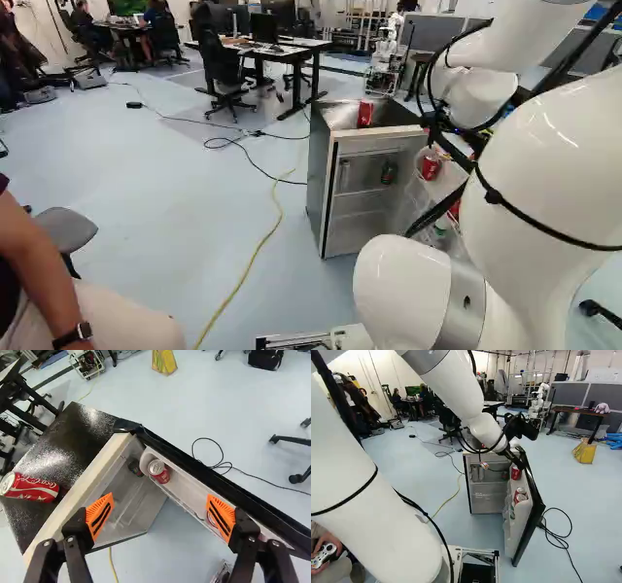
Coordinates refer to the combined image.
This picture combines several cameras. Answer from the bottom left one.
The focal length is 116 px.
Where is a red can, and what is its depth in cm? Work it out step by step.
Pixel: (31, 487)
Edges: (27, 499), (30, 477)
Apparent size = √((30 − 27)² + (499 − 477)²) = 22 px
True size ≈ 5.7 cm
Depth = focal length × true size ÷ apparent size = 116 × 5.7 ÷ 22 = 30.1 cm
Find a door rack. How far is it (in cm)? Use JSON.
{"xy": [182, 491], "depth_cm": 38.2}
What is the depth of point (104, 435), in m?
0.369
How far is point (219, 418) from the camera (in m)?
1.229
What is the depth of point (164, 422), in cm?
139.8
